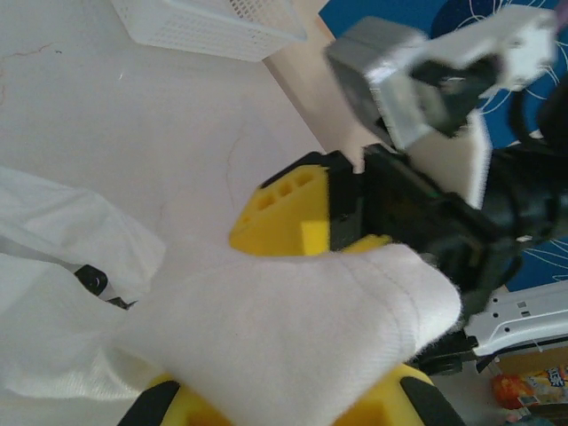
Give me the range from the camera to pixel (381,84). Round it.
12cm

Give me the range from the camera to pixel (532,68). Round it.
11cm

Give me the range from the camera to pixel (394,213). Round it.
16cm

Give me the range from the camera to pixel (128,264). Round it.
33cm

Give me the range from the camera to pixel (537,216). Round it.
16cm

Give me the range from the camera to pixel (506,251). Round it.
13cm

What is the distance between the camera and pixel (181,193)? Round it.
41cm

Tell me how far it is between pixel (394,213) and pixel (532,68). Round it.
8cm

